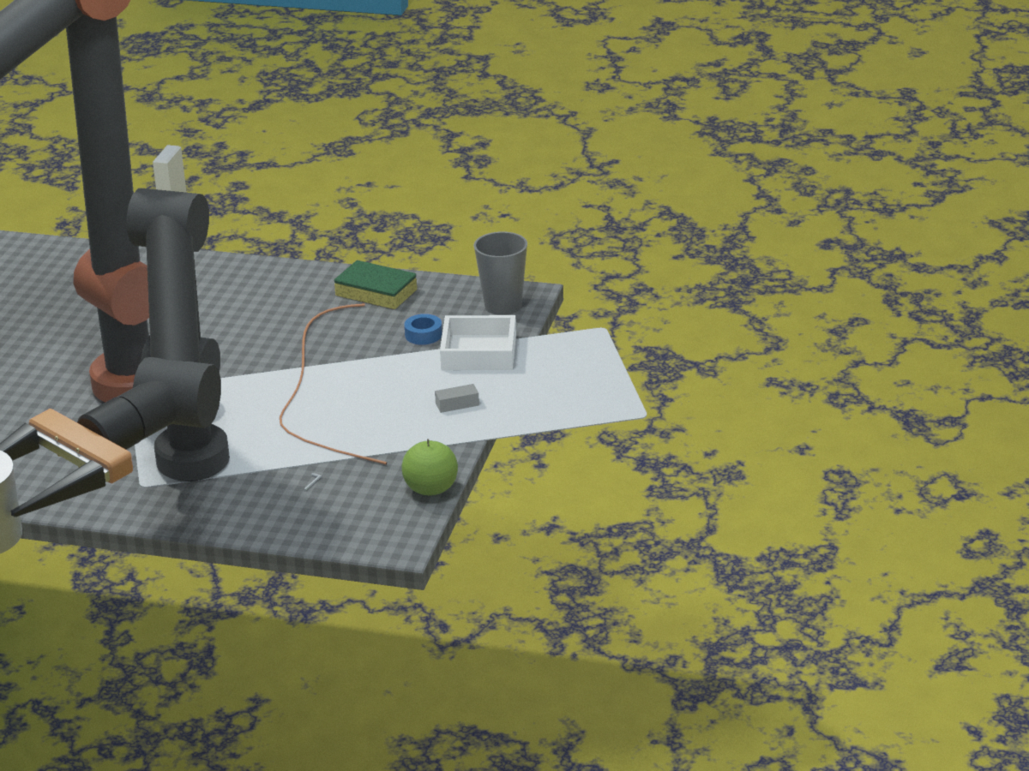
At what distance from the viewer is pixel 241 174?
5113mm

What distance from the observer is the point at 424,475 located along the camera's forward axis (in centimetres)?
285.6

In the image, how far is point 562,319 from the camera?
453.2cm

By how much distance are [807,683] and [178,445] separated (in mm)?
1139

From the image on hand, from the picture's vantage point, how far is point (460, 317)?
10.497 feet

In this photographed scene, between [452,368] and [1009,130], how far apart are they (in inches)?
94.45

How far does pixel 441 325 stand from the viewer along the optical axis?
321.0 centimetres

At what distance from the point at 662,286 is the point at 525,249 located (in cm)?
143.4

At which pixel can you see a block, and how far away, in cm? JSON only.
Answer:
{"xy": [457, 397], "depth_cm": 304.7}

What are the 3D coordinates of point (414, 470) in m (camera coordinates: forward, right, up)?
(2.859, -0.121, -0.103)

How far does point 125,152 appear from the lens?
2946 mm

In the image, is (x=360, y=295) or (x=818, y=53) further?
(x=818, y=53)

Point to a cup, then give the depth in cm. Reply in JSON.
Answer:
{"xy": [502, 271], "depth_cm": 321.8}

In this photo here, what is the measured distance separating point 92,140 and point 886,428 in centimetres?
175.7

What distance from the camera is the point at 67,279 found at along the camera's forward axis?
133.60 inches

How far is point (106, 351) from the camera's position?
10.106ft

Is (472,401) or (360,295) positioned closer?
(472,401)

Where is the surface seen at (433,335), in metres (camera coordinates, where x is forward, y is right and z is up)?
(3.201, -0.110, 0.068)
